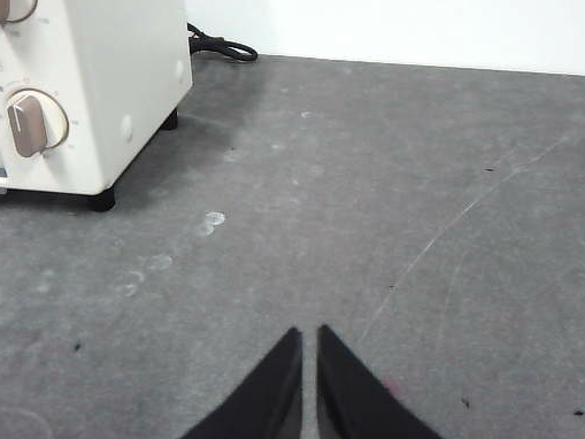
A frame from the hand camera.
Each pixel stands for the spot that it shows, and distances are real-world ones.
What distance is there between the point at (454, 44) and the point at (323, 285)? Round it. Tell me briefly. 19 inches or so.
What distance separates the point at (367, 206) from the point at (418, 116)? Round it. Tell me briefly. Estimated: 8 inches.
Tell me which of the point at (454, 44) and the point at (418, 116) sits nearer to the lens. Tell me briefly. The point at (418, 116) is closest.
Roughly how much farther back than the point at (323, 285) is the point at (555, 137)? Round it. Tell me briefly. Approximately 7 inches.
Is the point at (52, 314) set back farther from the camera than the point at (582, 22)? Nope.
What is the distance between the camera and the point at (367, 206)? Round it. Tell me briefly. Close to 15 inches.
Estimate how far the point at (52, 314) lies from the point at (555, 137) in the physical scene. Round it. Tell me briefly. Looks like 18 inches.
